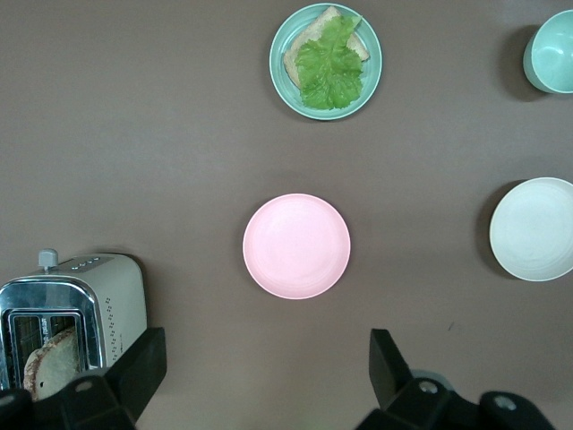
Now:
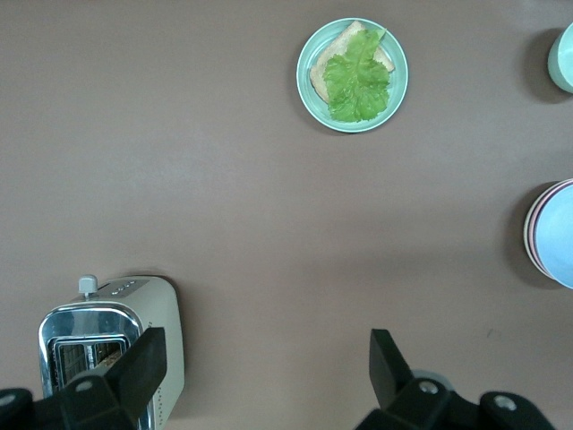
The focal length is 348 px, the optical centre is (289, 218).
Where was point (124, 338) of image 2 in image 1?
[79, 312]
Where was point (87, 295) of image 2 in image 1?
[46, 268]
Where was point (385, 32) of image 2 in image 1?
[361, 19]
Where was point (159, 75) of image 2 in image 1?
[132, 52]
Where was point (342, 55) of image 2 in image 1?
[316, 40]
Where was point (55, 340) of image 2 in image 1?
[11, 312]
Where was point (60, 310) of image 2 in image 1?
[16, 282]
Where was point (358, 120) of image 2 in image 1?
[330, 108]
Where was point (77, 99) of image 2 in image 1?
[47, 73]
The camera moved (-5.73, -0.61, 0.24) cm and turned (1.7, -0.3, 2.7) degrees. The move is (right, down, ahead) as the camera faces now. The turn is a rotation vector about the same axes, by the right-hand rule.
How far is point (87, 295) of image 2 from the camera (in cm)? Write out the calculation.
In image 1: (46, 268)
Lens distortion: small
With the camera's turn undone = (46, 268) rotated by (-1.7, 0.3, -2.7) degrees = (50, 290)
Shift in x = 50 - 87 = -37 px
Pixels from centre = 50 - 289 = -239 px
Depth = (focal length * move right - pixels from centre * move ahead) / shift = (348 * (-5.73) - (-239) * 0.24) / (-37) = (-1994.04 - (-57.36)) / (-37) = -1936.68 / (-37) = 52.3 cm
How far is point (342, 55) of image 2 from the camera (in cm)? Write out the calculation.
In image 1: (316, 40)
Lens distortion: small
With the camera's turn undone = (316, 40) rotated by (-1.7, 0.3, -2.7) degrees = (309, 52)
Shift in x = 309 - 342 = -33 px
Pixels from centre = 309 - 289 = 20 px
Depth = (focal length * move right - pixels from centre * move ahead) / shift = (348 * (-5.73) - 20 * 0.24) / (-33) = (-1994.04 - 4.8) / (-33) = -1998.84 / (-33) = 60.6 cm
